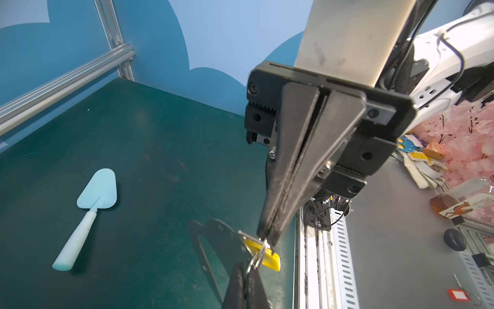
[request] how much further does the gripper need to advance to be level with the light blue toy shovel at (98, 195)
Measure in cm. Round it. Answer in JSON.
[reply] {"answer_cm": 26}
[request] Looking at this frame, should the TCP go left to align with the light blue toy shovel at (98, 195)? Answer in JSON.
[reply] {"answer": true}
